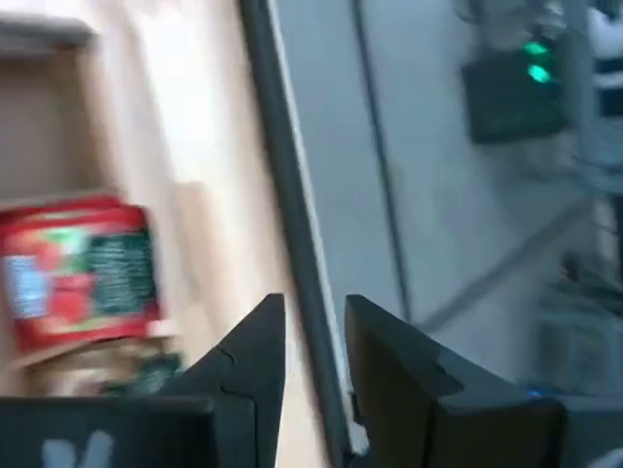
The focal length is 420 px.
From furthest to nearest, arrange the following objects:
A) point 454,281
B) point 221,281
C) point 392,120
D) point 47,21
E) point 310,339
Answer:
point 454,281 > point 392,120 > point 310,339 > point 221,281 > point 47,21

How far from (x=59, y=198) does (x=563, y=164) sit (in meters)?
3.188

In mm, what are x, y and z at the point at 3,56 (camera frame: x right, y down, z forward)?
(-153, -88, 196)

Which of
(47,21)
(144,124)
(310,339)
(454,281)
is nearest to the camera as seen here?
(47,21)

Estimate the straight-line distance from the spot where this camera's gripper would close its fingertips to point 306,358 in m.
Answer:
0.299

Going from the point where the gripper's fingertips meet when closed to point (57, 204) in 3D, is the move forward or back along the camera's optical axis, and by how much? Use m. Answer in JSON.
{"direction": "forward", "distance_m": 0.091}

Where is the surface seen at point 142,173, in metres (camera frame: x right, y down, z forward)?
(-0.118, -0.042, 0.283)

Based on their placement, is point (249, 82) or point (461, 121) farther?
point (461, 121)

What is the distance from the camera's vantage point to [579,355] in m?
3.104

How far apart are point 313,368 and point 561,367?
133.49 inches

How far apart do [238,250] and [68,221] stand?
0.508ft

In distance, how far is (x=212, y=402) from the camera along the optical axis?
0.035 meters

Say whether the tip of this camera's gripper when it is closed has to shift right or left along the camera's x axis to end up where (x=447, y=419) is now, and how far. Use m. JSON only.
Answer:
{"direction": "right", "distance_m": 0.017}

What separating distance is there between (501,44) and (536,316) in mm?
1888

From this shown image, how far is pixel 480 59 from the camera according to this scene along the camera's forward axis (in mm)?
2367

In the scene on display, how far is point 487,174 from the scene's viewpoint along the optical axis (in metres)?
2.659

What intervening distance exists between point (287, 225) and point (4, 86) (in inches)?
8.94

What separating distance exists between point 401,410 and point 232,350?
3.0 centimetres

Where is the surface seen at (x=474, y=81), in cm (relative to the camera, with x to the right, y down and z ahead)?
(87.8, -82.8, 236.7)

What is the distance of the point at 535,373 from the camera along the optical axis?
3176 mm

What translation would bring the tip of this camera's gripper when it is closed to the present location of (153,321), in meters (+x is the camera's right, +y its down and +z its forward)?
(-0.084, 0.027, 0.105)

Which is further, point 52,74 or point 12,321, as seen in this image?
point 52,74

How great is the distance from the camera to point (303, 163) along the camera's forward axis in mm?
376

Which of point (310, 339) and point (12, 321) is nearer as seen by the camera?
point (12, 321)

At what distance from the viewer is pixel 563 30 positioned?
7.240 ft

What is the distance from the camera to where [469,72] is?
2.367 m

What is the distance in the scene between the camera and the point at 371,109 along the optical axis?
185.3 centimetres
